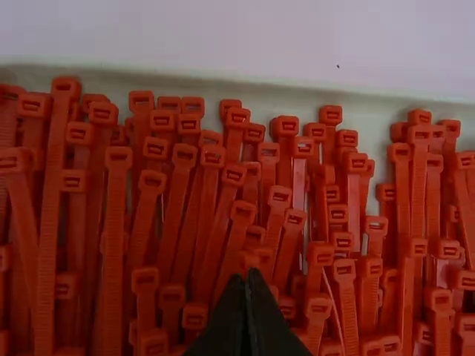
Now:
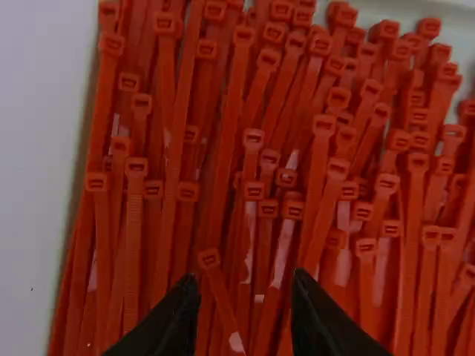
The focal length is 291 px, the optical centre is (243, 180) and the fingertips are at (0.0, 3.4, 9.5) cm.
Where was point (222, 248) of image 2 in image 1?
out of view
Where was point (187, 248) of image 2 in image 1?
out of view
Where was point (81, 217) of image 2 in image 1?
out of view
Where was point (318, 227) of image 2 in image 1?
out of view
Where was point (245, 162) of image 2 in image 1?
[139, 311]
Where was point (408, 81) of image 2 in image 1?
[320, 177]
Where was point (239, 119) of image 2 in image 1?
[125, 259]
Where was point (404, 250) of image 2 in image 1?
out of view
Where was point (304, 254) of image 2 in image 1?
out of view
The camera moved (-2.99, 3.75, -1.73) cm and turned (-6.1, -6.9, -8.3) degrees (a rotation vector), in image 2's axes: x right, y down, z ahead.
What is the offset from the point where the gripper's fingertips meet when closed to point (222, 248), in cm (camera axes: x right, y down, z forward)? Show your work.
Same point in image 1: out of view, so can't triangulate
Depth: about 12.8 cm
Right of the camera = (x - centre x) * depth / focal length = (222 - 243) * 12.8 / 291 = -0.9 cm
Down from the camera = (y - centre y) * depth / focal length = (248 - 180) * 12.8 / 291 = 3.0 cm
From the fingertips = (right, down, depth) - fingertips = (-0.9, 3.0, 12.8) - (0.0, 3.4, 9.5) = (-0.9, -0.4, 3.3) cm
If I closed now, would that point be between the fingertips? no
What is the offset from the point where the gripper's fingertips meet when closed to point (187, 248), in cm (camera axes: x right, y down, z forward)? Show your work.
Same point in image 1: out of view, so can't triangulate
Depth: about 12.4 cm
Right of the camera = (x - centre x) * depth / focal length = (187 - 243) * 12.4 / 291 = -2.4 cm
Down from the camera = (y - centre y) * depth / focal length = (248 - 180) * 12.4 / 291 = 2.9 cm
From the fingertips = (right, down, depth) - fingertips = (-2.4, 2.9, 12.4) - (0.0, 3.4, 9.5) = (-2.4, -0.5, 2.9) cm
If I closed now, would that point be between the fingertips? no
